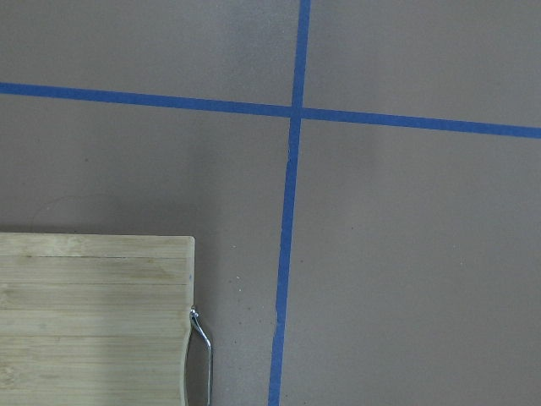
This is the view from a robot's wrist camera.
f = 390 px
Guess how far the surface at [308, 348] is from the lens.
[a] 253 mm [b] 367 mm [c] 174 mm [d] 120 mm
[b] 367 mm
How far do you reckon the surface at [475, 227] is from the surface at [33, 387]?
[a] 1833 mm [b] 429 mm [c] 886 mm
[b] 429 mm
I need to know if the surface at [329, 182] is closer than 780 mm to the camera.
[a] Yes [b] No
[a] Yes
